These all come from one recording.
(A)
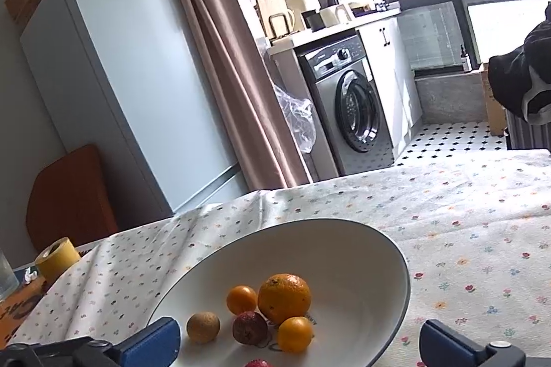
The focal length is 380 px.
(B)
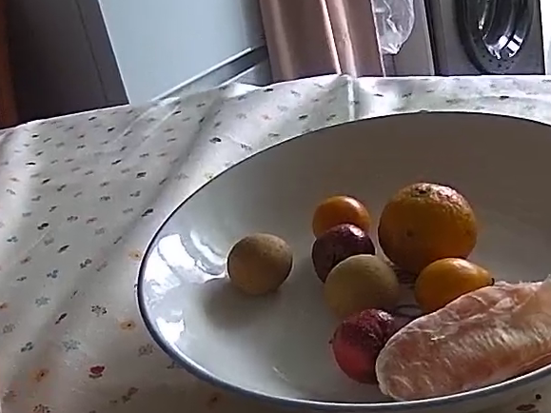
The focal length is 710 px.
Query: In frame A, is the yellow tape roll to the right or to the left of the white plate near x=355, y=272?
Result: left
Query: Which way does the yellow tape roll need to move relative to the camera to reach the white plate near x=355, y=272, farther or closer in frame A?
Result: closer
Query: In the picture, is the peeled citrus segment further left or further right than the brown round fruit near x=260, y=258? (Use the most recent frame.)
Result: right
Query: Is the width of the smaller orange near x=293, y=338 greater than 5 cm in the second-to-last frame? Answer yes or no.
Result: No.
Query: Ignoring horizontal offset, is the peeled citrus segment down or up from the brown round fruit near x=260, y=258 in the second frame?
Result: down
